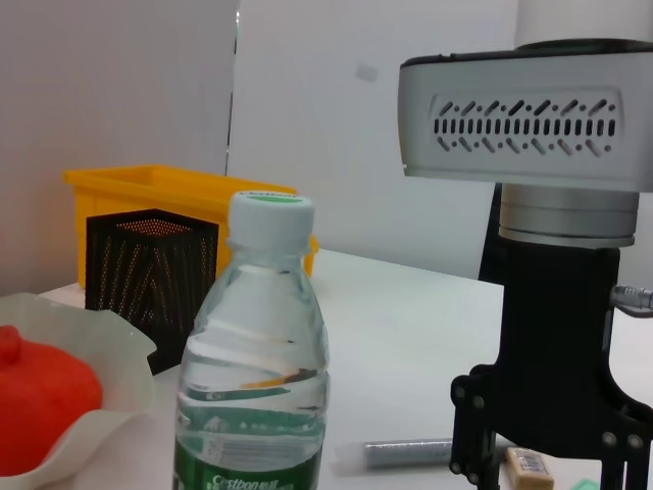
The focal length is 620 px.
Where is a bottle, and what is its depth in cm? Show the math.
Location: (253, 379)
Opposite edges: (188, 339), (327, 345)
Apparent size = sqrt((327 - 188)**2 + (345 - 339)**2) = 139 px
Physical size ~ 5.2 cm
Depth = focal length * physical size / apparent size = 620 * 5.2 / 139 = 23.2 cm
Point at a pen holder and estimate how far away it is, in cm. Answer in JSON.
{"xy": [151, 281], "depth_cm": 44.7}
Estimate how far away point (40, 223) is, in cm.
64.2
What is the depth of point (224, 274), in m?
0.236
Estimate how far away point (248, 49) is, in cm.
91.1
